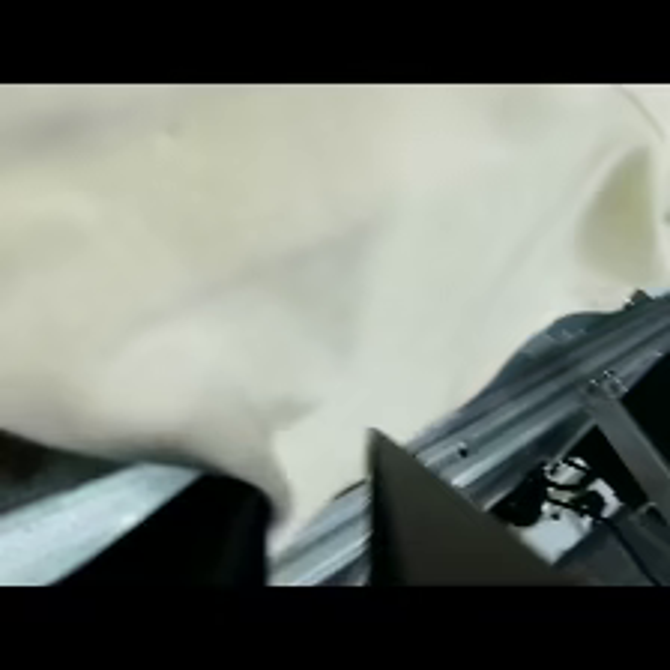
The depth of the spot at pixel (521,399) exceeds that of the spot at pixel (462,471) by 52 mm.
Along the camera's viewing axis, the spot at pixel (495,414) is 369 mm out.
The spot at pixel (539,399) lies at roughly 401 mm from the camera.
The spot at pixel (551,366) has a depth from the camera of 410 mm.
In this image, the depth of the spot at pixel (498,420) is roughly 370 mm.
